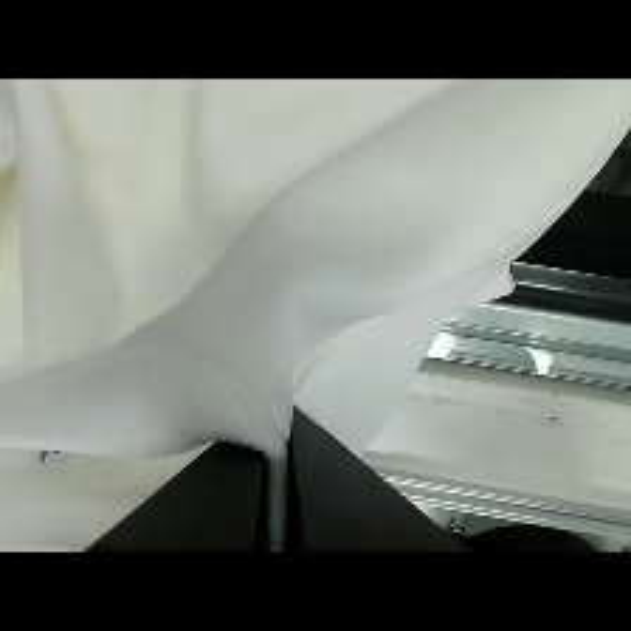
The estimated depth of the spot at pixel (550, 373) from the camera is 14.0 inches.
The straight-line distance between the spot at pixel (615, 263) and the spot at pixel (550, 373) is 2.7 inches.
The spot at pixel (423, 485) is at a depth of 15.9 inches.
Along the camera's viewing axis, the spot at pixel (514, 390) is 14.3 inches out.
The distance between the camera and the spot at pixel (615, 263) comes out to 12.5 inches.
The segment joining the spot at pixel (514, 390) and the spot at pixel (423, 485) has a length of 3.4 inches.
